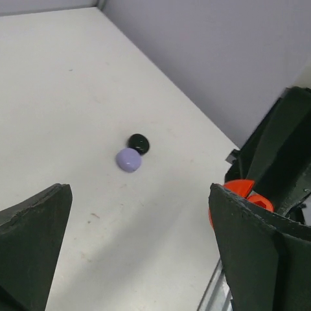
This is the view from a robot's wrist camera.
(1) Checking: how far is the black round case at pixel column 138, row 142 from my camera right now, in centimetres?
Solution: 53.4 centimetres
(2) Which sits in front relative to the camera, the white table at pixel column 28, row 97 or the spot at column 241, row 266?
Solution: the spot at column 241, row 266
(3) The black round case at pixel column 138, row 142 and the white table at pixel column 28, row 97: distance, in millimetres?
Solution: 233 millimetres
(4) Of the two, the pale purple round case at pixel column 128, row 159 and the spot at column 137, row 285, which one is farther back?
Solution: the pale purple round case at pixel column 128, row 159
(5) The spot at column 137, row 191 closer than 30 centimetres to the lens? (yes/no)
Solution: no
